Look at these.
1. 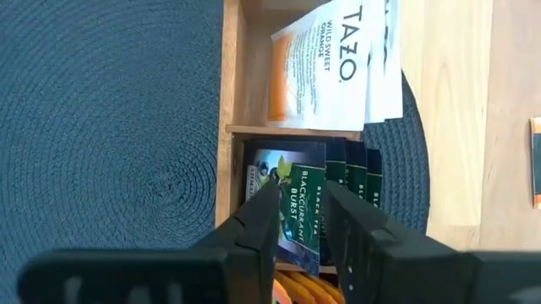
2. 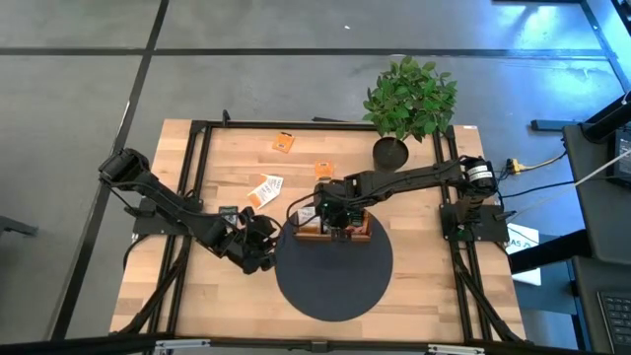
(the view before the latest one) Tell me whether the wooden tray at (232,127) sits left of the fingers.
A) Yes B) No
A)
